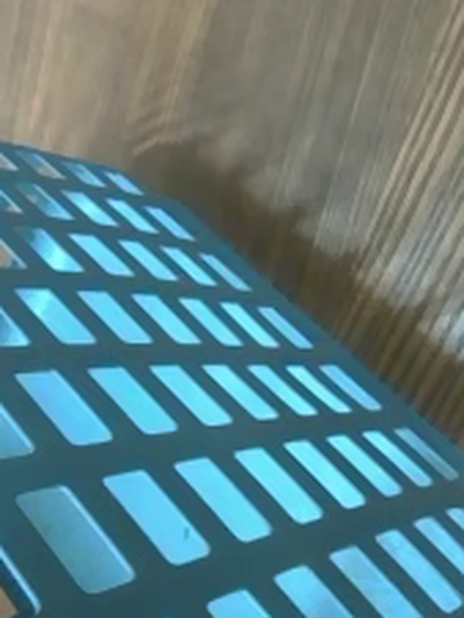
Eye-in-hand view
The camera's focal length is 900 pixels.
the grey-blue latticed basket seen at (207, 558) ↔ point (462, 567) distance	94 mm
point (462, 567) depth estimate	245 mm
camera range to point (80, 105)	489 mm
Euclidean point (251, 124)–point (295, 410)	181 mm
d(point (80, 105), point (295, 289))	174 mm
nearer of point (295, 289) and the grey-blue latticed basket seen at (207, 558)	The grey-blue latticed basket seen at (207, 558)
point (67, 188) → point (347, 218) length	118 mm
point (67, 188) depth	347 mm
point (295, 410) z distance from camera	274 mm
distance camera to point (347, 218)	381 mm
